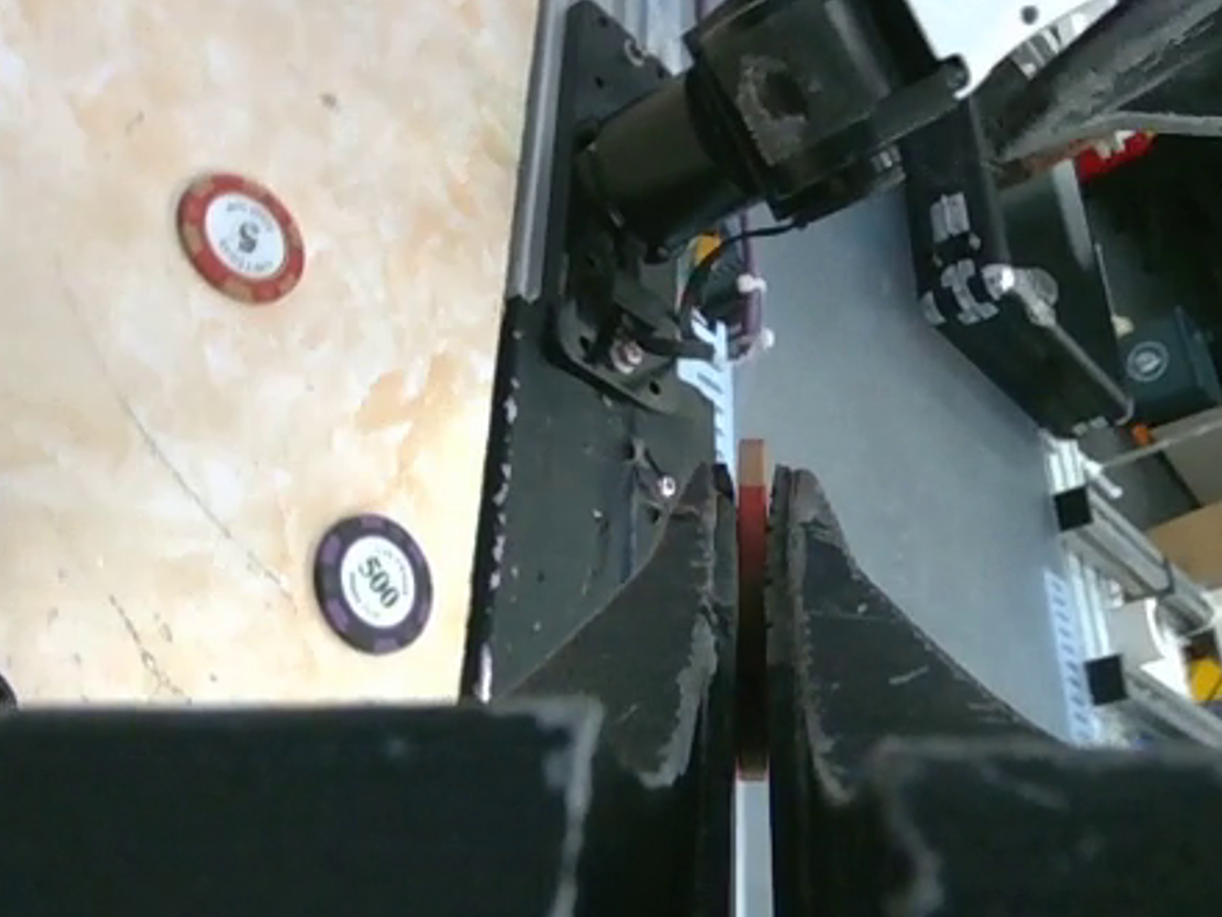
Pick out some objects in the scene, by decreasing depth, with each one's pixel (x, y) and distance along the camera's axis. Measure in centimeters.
1. red poker chip: [234, 232], 34.5 cm
2. black poker chip: [373, 590], 34.0 cm

